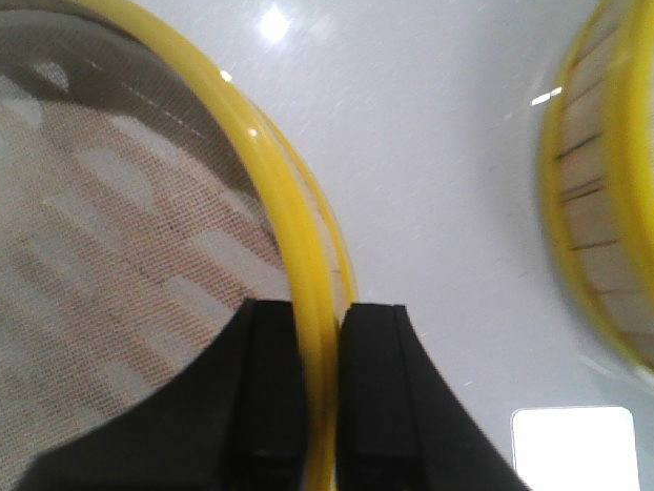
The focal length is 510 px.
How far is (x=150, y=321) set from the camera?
0.503 ft

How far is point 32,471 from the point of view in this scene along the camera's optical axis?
6.2 cm

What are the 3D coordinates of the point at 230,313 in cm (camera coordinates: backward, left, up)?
(-14.8, 2.7, -1.9)

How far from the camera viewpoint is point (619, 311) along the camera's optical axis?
18.4cm

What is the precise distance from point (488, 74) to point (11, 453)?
0.23 meters

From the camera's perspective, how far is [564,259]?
0.20 metres

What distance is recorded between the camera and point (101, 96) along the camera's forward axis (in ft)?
0.50

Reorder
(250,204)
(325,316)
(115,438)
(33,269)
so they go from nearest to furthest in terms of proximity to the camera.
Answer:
1. (115,438)
2. (325,316)
3. (250,204)
4. (33,269)

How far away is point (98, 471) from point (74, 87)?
127mm

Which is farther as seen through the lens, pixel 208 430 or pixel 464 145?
pixel 464 145

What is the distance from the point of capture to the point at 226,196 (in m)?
0.15

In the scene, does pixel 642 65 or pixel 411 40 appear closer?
pixel 642 65

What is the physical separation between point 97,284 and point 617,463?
0.683 feet

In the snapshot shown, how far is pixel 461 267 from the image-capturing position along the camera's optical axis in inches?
8.67

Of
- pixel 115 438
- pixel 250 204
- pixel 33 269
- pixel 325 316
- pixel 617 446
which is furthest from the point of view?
pixel 617 446

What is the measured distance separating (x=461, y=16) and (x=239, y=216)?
0.15 m

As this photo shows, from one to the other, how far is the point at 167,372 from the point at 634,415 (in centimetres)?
18.5

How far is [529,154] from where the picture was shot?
0.723ft

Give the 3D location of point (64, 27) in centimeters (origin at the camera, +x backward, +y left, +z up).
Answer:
(-14.5, 7.4, 6.2)

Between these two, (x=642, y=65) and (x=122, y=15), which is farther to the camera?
(x=642, y=65)

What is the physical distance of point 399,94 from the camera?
0.741 feet

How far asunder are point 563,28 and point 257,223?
17.0 cm

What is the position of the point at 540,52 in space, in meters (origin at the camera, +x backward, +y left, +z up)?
(-0.224, -0.093, 0.084)
